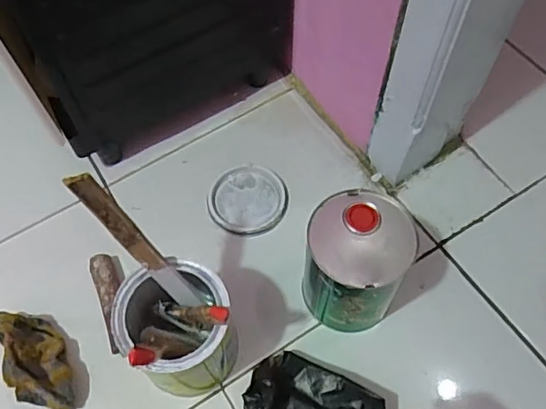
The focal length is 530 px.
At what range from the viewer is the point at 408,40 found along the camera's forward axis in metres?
0.51

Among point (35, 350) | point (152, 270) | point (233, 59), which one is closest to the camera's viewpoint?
point (152, 270)

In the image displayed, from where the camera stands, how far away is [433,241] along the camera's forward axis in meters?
0.63

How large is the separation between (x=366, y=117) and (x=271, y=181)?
0.463ft

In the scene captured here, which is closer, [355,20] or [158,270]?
[158,270]

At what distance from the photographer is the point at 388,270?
0.47 meters

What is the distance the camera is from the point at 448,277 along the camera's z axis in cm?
61.4

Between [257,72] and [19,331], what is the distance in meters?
0.44

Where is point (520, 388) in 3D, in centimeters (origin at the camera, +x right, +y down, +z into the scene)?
(25.6, 19.0, 56.3)

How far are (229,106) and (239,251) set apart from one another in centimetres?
21.6

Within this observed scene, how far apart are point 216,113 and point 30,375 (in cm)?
39.7

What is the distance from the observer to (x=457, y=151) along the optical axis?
69.2 cm

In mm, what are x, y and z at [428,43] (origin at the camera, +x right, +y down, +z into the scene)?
(142, -147, 490)

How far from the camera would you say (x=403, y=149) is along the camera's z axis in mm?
608

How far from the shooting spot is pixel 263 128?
697 millimetres

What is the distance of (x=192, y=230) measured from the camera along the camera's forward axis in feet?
2.26

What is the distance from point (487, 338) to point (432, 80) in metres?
0.28

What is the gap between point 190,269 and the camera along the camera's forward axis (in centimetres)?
49.4

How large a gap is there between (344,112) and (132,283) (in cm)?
35.3

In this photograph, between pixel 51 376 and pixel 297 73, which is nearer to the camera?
pixel 51 376

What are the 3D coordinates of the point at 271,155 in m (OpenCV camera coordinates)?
(-0.003, -0.063, 0.687)

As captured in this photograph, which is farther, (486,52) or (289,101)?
(289,101)

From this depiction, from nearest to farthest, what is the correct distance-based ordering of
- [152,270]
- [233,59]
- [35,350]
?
1. [152,270]
2. [35,350]
3. [233,59]
